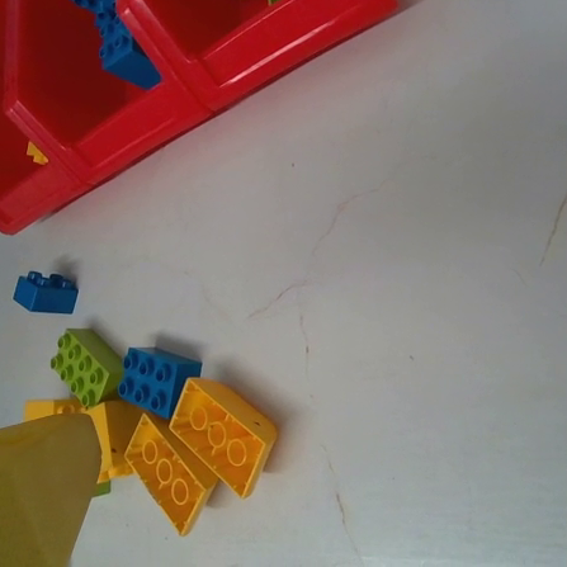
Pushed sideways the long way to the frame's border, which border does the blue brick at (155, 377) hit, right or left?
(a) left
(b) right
b
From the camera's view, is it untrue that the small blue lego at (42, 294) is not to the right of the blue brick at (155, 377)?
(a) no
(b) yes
a
